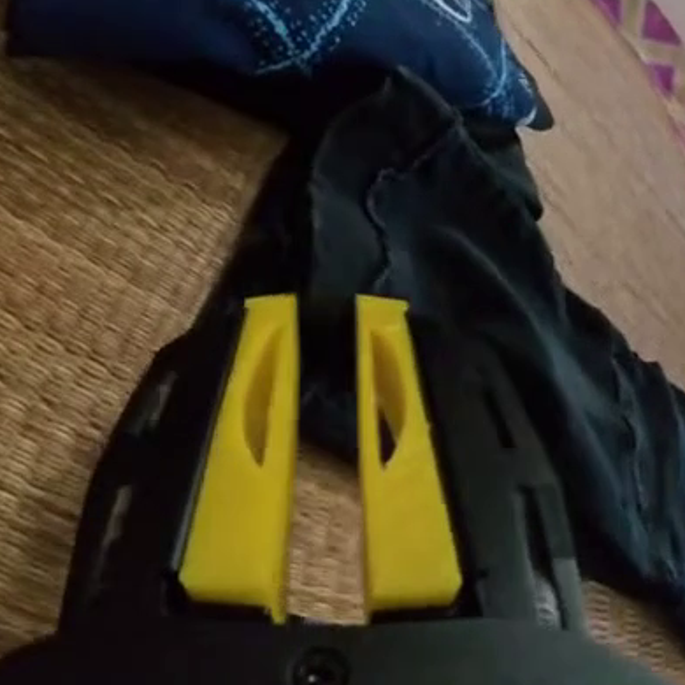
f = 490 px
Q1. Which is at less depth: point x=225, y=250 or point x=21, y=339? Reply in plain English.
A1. The closer one is point x=21, y=339.

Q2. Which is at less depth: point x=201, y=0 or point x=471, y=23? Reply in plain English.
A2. The closer one is point x=201, y=0.

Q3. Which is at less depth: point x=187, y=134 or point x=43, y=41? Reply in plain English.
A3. The closer one is point x=43, y=41.

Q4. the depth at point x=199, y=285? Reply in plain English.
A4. Maybe 0.189 m.

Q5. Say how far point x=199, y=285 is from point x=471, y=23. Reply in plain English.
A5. Roughly 0.240 m in a straight line.

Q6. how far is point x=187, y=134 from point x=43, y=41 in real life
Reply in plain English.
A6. Just about 0.080 m.

